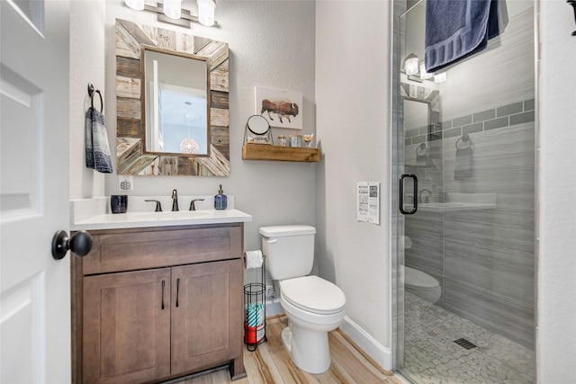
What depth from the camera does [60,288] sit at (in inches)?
24.1

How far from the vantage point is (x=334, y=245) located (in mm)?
2064

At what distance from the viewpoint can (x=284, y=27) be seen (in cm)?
222

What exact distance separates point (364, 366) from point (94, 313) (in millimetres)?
1524

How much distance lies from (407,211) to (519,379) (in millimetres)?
866

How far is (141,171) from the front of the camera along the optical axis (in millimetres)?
1776

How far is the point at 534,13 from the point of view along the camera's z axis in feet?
3.12

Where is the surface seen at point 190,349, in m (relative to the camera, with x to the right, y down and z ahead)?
(-0.53, 0.86, 1.36)

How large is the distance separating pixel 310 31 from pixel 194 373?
9.21ft

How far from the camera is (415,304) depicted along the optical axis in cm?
152

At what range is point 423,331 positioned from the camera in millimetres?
1500

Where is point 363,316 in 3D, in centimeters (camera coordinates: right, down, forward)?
(52, 85, 171)

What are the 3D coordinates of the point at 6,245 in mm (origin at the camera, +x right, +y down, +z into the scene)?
(-475, 91, 422)

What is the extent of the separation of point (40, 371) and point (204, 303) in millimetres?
887

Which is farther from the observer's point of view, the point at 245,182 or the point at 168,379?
the point at 245,182

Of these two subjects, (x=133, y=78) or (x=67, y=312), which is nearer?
(x=67, y=312)

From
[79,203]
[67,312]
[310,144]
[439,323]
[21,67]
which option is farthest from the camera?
[310,144]

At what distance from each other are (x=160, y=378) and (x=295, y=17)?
9.28 feet

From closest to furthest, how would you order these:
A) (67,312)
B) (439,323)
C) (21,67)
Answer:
(21,67) → (67,312) → (439,323)

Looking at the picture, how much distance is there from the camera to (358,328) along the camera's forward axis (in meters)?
1.74

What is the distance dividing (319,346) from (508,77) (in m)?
1.78

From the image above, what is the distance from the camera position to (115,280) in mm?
1224

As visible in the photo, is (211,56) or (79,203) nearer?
(79,203)
